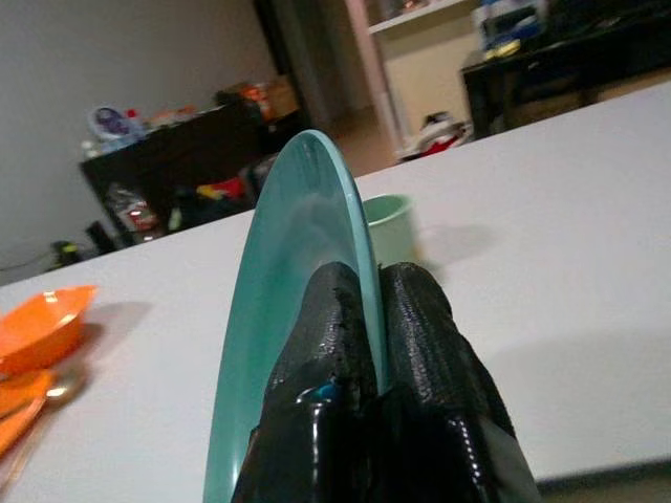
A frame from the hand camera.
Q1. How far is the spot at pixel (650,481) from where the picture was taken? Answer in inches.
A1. ~8.4 inches

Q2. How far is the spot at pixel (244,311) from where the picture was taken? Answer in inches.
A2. ~9.4 inches

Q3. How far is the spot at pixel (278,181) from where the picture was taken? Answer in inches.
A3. ~7.4 inches

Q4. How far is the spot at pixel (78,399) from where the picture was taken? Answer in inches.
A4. ~18.2 inches

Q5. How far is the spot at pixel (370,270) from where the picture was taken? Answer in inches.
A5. ~3.1 inches

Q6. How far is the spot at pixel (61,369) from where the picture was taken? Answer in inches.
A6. ~21.1 inches

